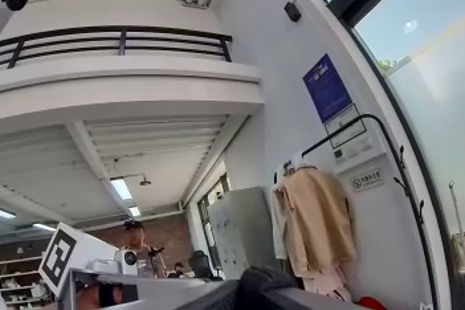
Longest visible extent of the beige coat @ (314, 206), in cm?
Maybe 72.5 centimeters.
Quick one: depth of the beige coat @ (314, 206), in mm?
Depth: 1371 millimeters.
